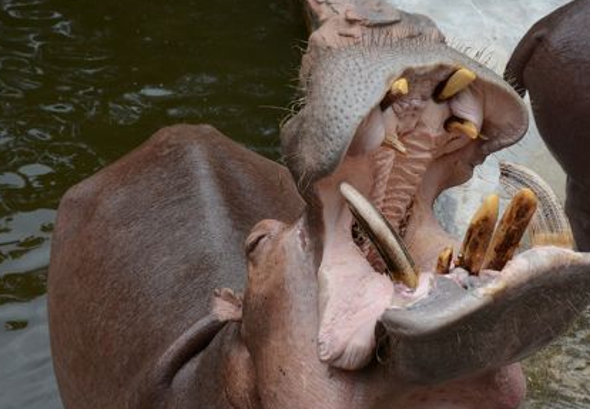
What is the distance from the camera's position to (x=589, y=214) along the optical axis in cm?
417

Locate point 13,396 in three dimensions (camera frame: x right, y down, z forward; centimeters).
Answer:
(-91, 62, 390)

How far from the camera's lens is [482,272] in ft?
5.10

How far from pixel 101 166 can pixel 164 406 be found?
8.74 feet

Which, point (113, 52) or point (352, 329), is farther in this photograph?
point (113, 52)

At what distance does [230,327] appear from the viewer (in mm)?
2147

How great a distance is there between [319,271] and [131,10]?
15.7ft

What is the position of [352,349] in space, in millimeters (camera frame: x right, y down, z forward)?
(79, 199, 1659)

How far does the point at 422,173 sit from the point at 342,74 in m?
0.25

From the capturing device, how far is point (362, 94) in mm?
1602

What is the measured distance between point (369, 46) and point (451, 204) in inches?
104

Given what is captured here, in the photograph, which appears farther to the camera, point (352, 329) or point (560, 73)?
point (560, 73)

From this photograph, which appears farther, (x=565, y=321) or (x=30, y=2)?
(x=30, y=2)

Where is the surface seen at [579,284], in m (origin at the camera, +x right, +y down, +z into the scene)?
(0.36, 0.10, 1.54)

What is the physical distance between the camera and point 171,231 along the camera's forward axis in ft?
9.61

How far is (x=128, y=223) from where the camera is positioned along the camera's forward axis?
301cm

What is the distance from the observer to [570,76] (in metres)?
3.96

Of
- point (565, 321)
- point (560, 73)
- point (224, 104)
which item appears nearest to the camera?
point (565, 321)

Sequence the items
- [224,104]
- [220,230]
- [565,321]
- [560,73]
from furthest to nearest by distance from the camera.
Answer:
[224,104]
[560,73]
[220,230]
[565,321]

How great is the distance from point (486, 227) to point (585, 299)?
6.2 inches

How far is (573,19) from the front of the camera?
4.01 meters

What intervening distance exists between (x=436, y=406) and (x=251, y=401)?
0.39 m

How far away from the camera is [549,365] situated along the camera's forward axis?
11.9 feet
